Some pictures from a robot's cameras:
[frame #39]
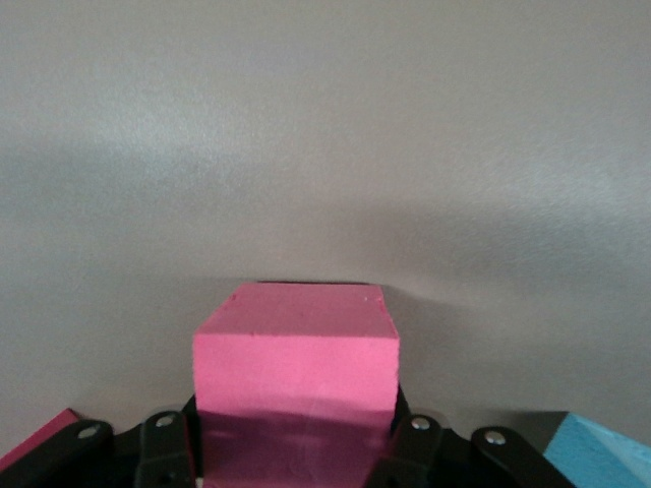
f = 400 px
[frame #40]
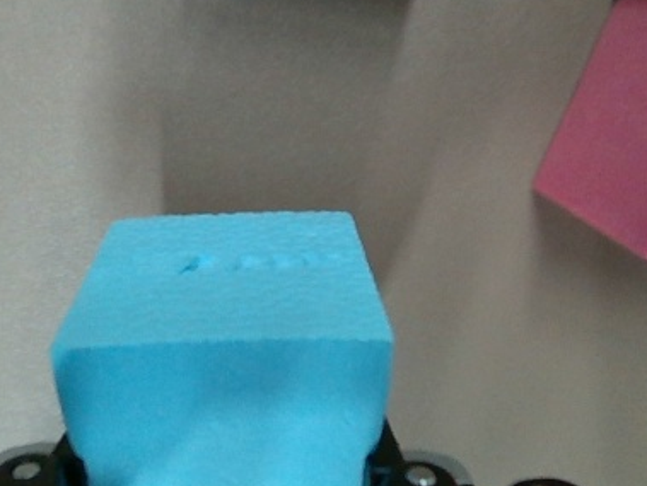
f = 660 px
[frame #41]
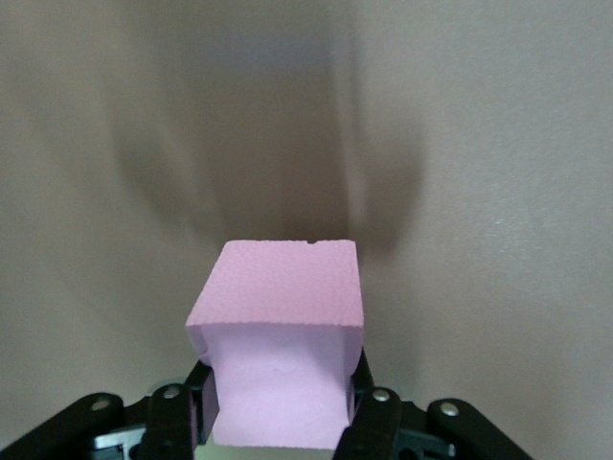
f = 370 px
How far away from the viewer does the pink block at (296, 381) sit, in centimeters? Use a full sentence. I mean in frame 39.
The z-distance from the camera to the pink block at (296, 381) is 11.5 centimeters.
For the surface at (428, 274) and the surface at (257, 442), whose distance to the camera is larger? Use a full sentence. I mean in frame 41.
When the surface at (428, 274) and the surface at (257, 442) are compared by camera distance, the farther is the surface at (428, 274).
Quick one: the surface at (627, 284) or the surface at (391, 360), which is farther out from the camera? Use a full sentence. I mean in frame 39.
Of the two, the surface at (391, 360) and the surface at (627, 284), the farther is the surface at (627, 284).
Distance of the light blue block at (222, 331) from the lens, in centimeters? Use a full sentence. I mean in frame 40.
From where the picture was taken, the light blue block at (222, 331) is about 11.3 centimeters away.
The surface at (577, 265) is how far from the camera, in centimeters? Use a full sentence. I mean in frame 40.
Along the camera's viewing axis, the surface at (577, 265) is 21.3 centimeters out.
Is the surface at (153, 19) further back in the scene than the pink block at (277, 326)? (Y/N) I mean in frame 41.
Y.
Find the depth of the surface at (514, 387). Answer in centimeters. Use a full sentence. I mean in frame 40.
The z-distance from the camera to the surface at (514, 387) is 22.6 centimeters.
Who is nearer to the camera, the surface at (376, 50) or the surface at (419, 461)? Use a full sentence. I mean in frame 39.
Of the surface at (376, 50) and the surface at (419, 461), the shallower in depth is the surface at (419, 461).
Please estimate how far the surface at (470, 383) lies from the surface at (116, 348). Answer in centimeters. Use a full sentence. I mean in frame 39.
A string stretched from the surface at (470, 383) to the surface at (116, 348) would measure 16.8 centimeters.
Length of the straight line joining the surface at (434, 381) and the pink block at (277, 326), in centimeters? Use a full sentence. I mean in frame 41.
The straight-line distance between the surface at (434, 381) and the pink block at (277, 326) is 12.5 centimeters.
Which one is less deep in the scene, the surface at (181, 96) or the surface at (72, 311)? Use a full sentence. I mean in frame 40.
Between the surface at (181, 96) and the surface at (72, 311), the one closer to the camera is the surface at (72, 311).
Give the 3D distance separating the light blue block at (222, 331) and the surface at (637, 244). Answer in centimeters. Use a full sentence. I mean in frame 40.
From the light blue block at (222, 331) to the surface at (637, 244) it is 9.5 centimeters.
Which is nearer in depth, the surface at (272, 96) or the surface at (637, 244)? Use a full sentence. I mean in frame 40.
Of the surface at (272, 96) and the surface at (637, 244), the shallower in depth is the surface at (637, 244).
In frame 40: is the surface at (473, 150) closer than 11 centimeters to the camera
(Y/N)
N.
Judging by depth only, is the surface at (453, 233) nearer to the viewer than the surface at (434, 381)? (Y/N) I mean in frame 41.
Y.
